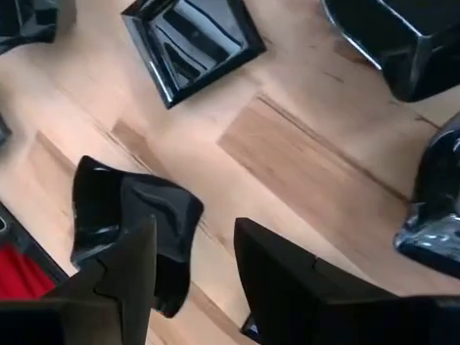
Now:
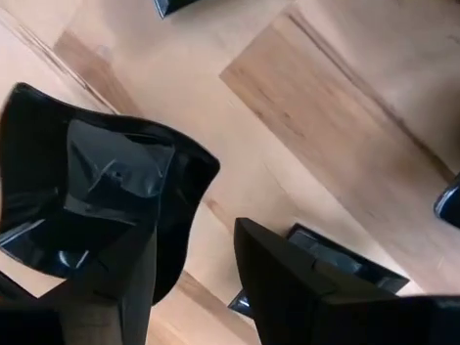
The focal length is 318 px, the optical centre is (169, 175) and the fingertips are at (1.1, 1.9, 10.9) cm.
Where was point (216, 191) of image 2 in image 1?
[225, 229]
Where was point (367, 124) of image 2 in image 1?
[336, 173]
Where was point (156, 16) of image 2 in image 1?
[164, 108]
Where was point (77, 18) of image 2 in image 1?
[125, 111]
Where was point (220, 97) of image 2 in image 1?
[218, 157]
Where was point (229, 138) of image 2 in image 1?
[229, 187]
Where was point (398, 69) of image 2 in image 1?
[353, 130]
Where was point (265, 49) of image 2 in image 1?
[246, 122]
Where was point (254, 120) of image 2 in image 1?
[246, 173]
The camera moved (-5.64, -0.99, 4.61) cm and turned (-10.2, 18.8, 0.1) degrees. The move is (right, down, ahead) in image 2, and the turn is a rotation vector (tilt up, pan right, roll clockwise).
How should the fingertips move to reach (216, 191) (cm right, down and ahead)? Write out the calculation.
Match in image 1: (225, 229)
Lens distortion: small
Corrected for the turn = (225, 229) rotated by (10.2, -18.8, -0.1) degrees = (119, 171)
Parallax in x = 119 - 216 = -97 px
Pixels from centre = 119 - 169 = -50 px
Depth = (focal length × move right - pixels from centre × move ahead) / parallax = (318 × (-5.64) - (-50) × 4.61) / (-97) = (-1793.52 - (-230.5)) / (-97) = -1563.02 / (-97) = 16.1 cm
Right of the camera = (x - centre x) × depth / focal length = (216 - 169) × 16.1 / 318 = 2.4 cm
Down from the camera = (y - centre y) × depth / focal length = (191 - 175) × 16.1 / 318 = 0.8 cm
Offset = (right, down, depth) - fingertips = (2.4, 0.8, 16.1) - (1.1, 1.9, 10.9) = (1.3, -1.1, 5.2) cm
Between the fingers? no
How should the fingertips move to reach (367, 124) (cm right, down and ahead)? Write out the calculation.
Match in image 1: (336, 173)
Lens distortion: small
Corrected for the turn = (336, 173) rotated by (10.2, -18.8, -0.1) degrees = (220, 118)
Parallax in x = 220 - 367 = -147 px
Pixels from centre = 220 - 169 = 51 px
Depth = (focal length × move right - pixels from centre × move ahead) / parallax = (318 × (-5.64) - 51 × 4.61) / (-147) = (-1793.52 - 235.11) / (-147) = -2028.63 / (-147) = 13.8 cm
Right of the camera = (x - centre x) × depth / focal length = (367 - 169) × 13.8 / 318 = 8.6 cm
Down from the camera = (y - centre y) × depth / focal length = (124 - 175) × 13.8 / 318 = -2.2 cm
Offset = (right, down, depth) - fingertips = (8.6, -2.2, 13.8) - (1.1, 1.9, 10.9) = (7.5, -4.1, 2.9) cm
Between the fingers? no
